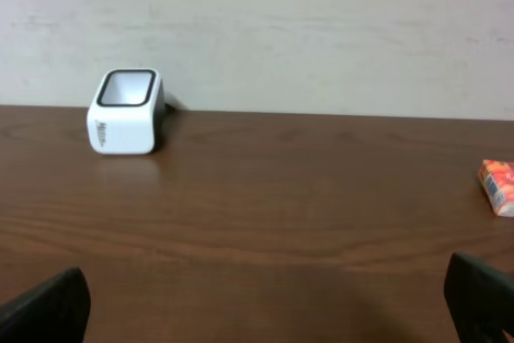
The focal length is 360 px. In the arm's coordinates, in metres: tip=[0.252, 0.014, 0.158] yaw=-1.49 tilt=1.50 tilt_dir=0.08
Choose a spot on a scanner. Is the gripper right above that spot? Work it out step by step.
Scanner: at (125, 112)
Spot straight below the gripper: below the picture
Gap right in the picture ~ -0.169 m
Gap up in the picture ~ 0.362 m
Picture right, in the arm's axes = (cos(yaw), sin(yaw)) = (cos(-1.49), sin(-1.49)) = (0.081, -0.997)
Picture up, in the arm's axes = (-sin(yaw), cos(yaw)) = (0.997, 0.081)
Move = gap right * picture right + gap up * picture up = -0.169 * (0.081, -0.997) + 0.362 * (0.997, 0.081) = (0.347, 0.198) m
New position = tip + move = (0.252, 0.014) + (0.347, 0.198) = (0.599, 0.212) m
Length of the move = sqrt(0.347**2 + 0.198**2) = 0.400 m
Lined up (within 0.02 m)? 0.400 >= 0.02, so no
